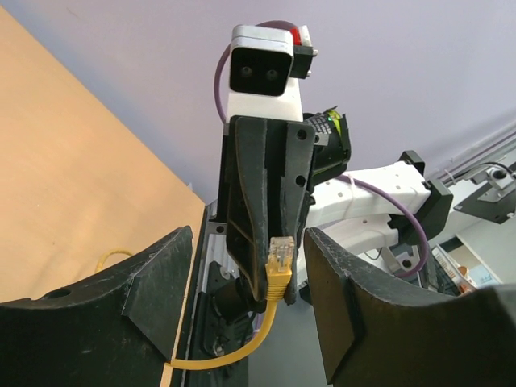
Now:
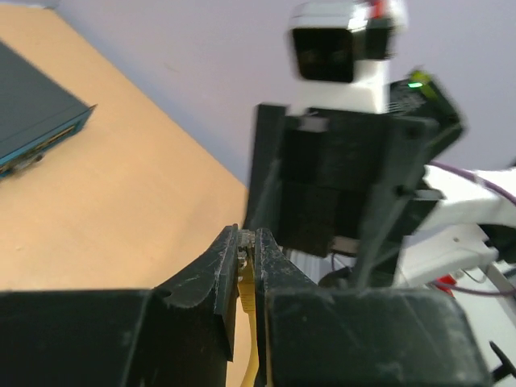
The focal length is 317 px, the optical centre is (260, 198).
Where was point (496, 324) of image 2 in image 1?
hidden
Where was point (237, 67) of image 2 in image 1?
[159, 27]
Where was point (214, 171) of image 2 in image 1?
[126, 141]
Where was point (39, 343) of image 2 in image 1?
on the gripper
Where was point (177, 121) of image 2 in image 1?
[82, 79]
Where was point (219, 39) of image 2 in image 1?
out of view
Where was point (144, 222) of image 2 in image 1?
[40, 197]
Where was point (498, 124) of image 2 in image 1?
[400, 123]
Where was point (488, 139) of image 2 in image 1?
[391, 135]
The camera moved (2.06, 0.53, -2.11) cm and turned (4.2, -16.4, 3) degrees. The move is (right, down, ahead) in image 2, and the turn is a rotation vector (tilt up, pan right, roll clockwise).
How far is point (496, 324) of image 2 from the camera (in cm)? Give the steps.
Match in image 1: hidden, so can't triangulate
Estimated depth: about 181.3 cm
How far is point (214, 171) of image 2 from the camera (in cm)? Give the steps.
Match in image 1: (126, 141)
Lens distortion: small
Corrected for the turn = (126, 141) rotated by (-4.2, 16.4, -3) degrees = (223, 172)
Disparity in x = 223 - 214 = 9 px, too small to triangulate
Estimated depth: about 70.5 cm
